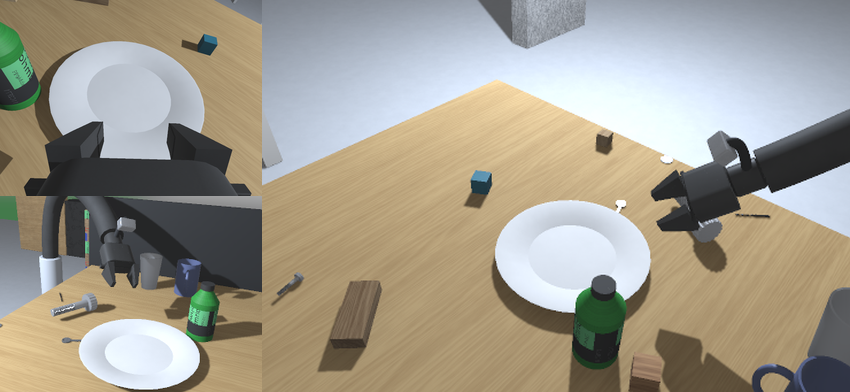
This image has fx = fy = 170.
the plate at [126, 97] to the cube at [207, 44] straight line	237 mm
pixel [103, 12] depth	422 mm
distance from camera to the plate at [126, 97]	274 mm
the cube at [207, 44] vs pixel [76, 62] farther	the cube at [207, 44]
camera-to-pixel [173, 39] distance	405 mm
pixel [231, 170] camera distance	236 mm
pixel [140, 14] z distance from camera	449 mm
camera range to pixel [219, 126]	277 mm
